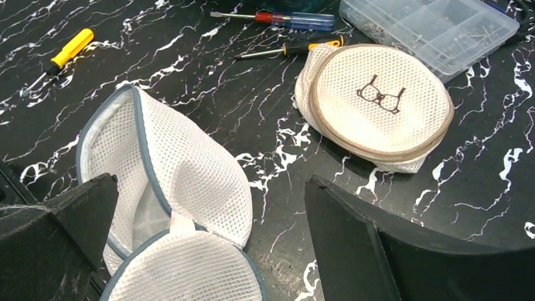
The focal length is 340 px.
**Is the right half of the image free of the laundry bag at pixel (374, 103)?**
no

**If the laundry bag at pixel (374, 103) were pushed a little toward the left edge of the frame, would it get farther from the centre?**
no

